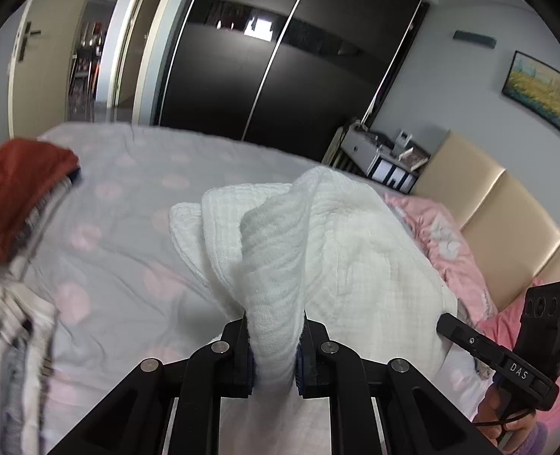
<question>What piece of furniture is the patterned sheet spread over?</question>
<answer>The bed</answer>
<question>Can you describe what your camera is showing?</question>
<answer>Black grippers are holding up a piece of white cloth over a bed in a bedroom, with piles of fabric on the left and a pillow on the right.</answer>
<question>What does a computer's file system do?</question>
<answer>It organises how files are stored, named and found on a storage device.</answer>
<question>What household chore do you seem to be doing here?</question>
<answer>Handling or folding laundry</answer>
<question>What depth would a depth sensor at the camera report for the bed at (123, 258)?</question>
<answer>0.326 m</answer>
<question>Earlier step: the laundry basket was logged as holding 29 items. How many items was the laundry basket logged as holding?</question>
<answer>The laundry basket was logged as holding 29 items.</answer>
